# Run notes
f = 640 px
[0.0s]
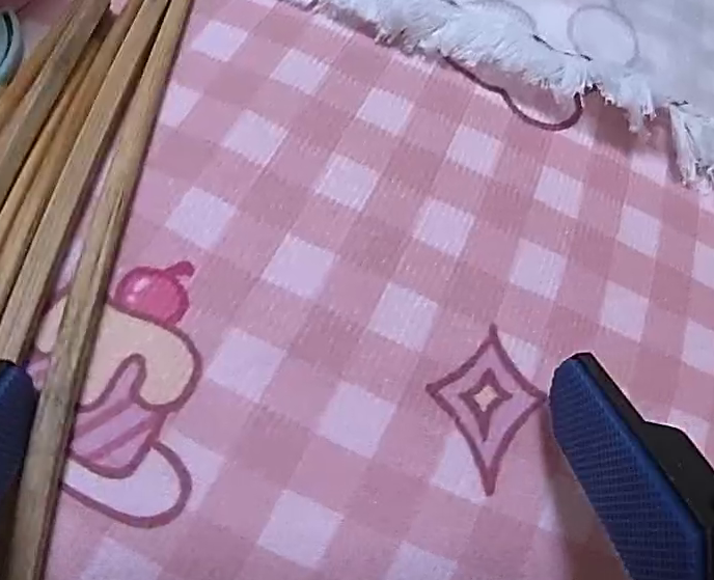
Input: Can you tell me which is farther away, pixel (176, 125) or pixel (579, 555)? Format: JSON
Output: {"value": "pixel (176, 125)"}
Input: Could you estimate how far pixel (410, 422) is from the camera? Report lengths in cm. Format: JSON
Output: {"value_cm": 12.8}
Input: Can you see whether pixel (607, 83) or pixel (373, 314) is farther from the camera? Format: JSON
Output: {"value": "pixel (607, 83)"}
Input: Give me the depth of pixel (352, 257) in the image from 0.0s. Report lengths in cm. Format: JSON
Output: {"value_cm": 14.1}
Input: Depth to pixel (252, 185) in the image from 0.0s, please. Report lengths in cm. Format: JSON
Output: {"value_cm": 14.4}
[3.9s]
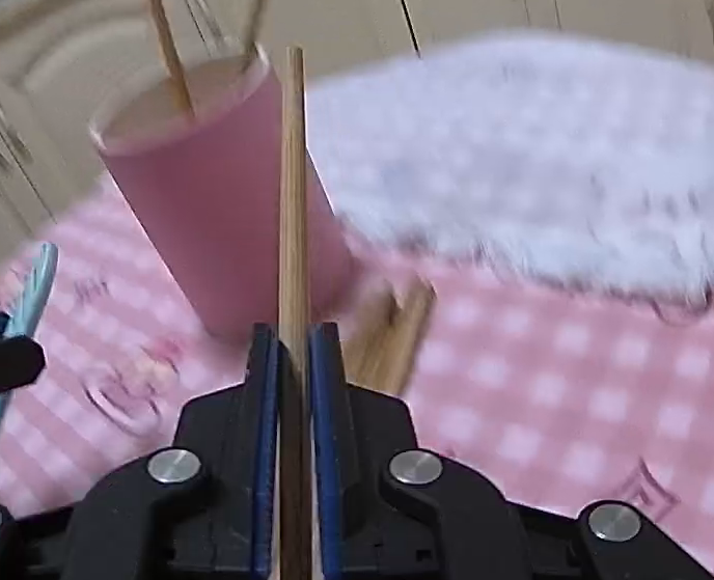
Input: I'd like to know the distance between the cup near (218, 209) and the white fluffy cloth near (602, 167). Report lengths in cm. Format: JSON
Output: {"value_cm": 18.8}
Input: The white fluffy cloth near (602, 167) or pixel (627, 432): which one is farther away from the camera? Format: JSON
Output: {"value": "white fluffy cloth near (602, 167)"}
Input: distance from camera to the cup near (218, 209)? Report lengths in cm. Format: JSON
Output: {"value_cm": 24.5}
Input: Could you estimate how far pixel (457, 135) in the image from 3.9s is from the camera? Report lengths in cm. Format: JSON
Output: {"value_cm": 36.1}
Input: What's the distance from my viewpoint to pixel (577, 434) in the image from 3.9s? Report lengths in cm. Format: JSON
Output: {"value_cm": 21.1}
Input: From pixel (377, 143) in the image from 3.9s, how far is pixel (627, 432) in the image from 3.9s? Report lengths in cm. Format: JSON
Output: {"value_cm": 24.1}
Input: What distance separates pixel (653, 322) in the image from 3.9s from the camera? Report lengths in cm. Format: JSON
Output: {"value_cm": 23.2}
